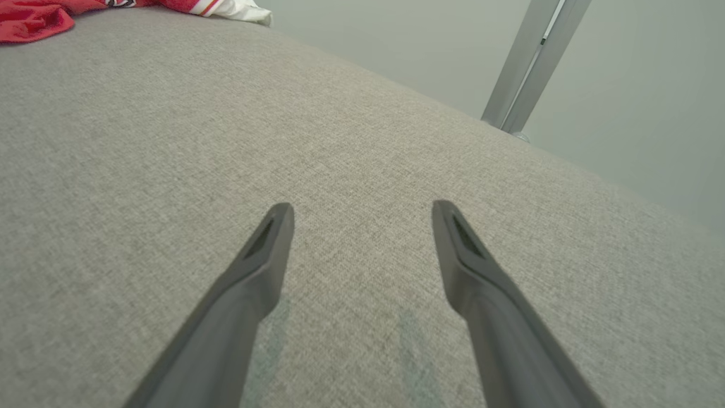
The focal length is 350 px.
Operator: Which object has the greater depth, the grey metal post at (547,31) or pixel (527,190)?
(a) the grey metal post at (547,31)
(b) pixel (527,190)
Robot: (a)
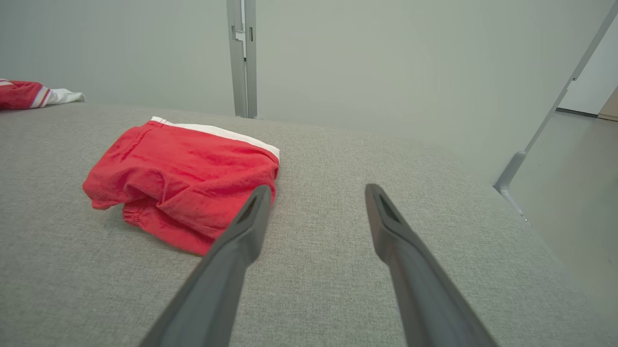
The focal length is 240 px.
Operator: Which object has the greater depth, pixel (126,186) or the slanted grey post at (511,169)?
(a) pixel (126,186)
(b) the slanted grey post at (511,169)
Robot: (b)
